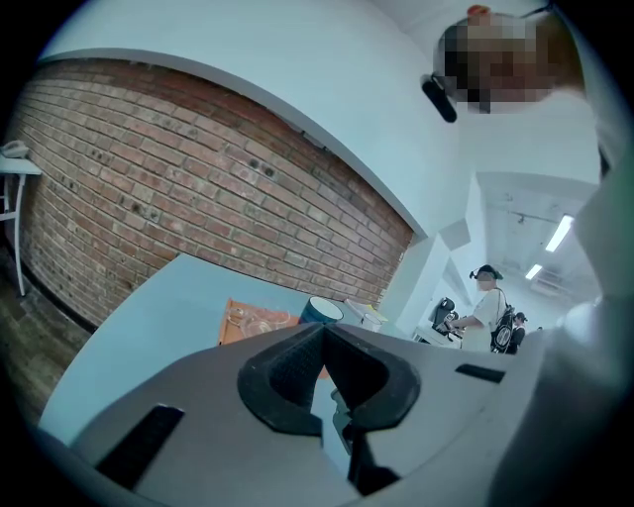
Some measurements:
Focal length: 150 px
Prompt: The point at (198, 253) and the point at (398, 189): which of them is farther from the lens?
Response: the point at (398, 189)

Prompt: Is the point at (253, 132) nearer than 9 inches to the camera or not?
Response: no

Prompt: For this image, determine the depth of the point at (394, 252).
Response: I'd estimate 39.5 inches.

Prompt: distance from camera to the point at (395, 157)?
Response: Close to 24.8 inches.

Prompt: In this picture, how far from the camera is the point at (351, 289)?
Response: Its depth is about 35.5 inches.

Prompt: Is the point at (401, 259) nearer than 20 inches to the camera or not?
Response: no

